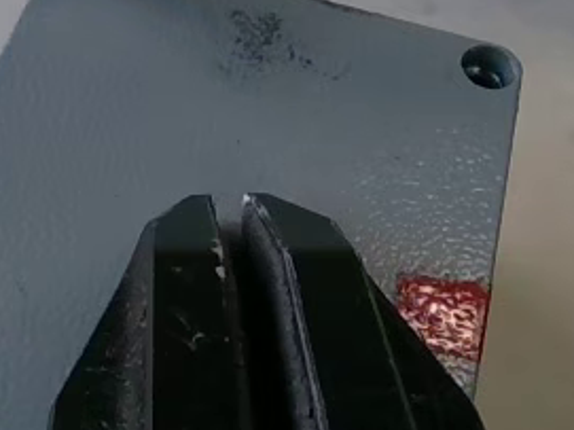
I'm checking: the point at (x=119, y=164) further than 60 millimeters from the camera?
yep
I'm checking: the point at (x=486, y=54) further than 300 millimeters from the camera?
nope
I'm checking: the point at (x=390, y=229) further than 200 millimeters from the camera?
nope
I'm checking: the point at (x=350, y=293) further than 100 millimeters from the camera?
nope
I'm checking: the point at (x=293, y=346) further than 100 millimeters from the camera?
nope
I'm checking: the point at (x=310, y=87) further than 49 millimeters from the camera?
yep
